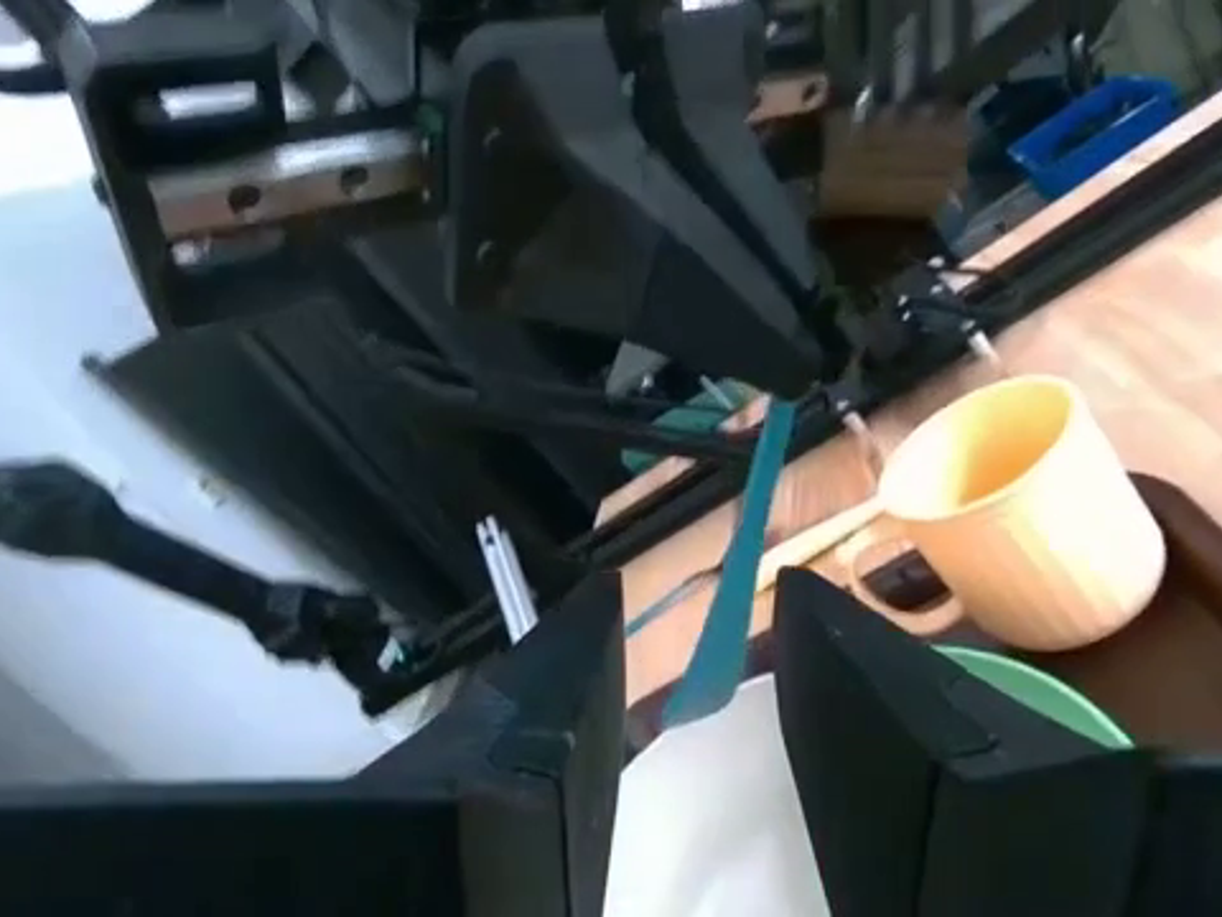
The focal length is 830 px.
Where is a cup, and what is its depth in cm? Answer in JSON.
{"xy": [1011, 500], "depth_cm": 30.1}
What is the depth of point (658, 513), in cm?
74.6
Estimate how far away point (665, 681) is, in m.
0.544
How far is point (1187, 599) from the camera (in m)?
0.320
